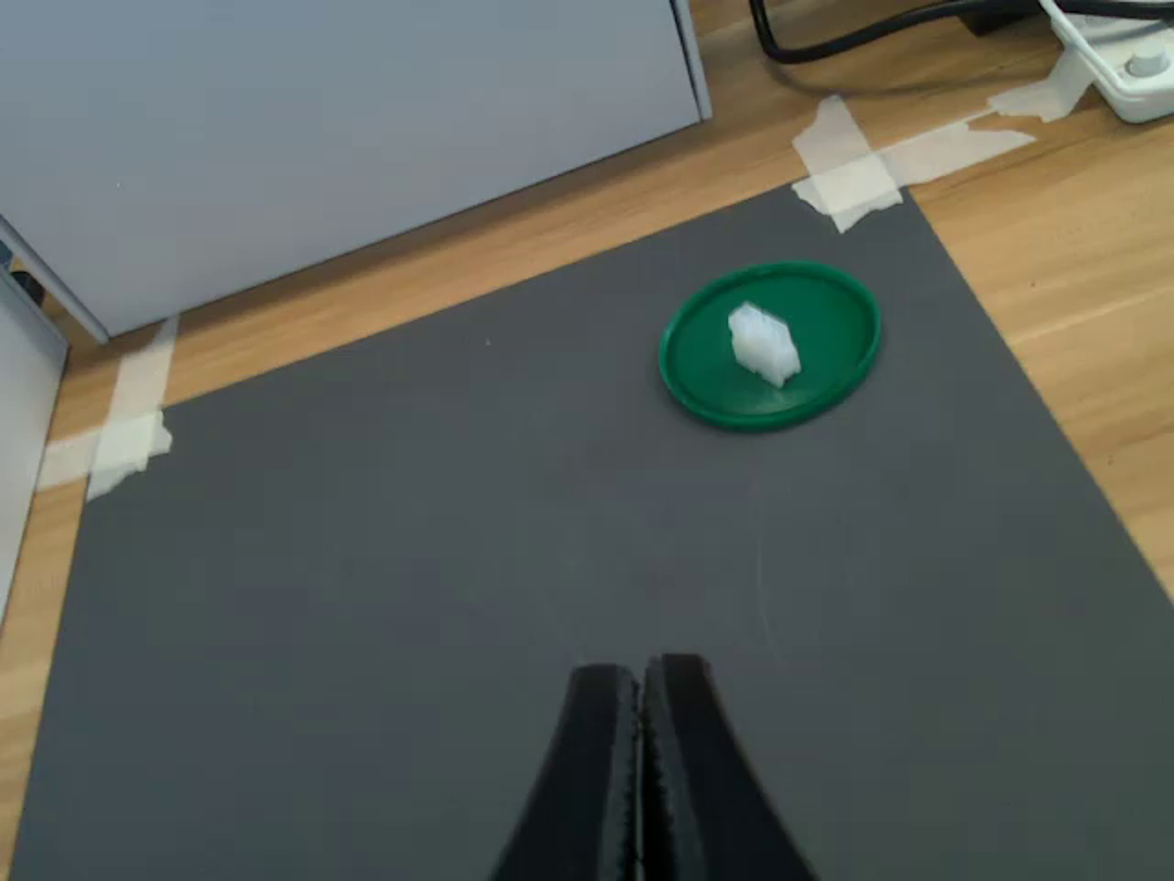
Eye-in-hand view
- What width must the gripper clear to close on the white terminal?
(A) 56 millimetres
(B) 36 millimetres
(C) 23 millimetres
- C
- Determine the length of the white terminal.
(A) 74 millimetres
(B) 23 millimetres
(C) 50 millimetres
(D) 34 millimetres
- D
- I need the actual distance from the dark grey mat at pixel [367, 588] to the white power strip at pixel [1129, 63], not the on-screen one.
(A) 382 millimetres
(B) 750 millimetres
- A
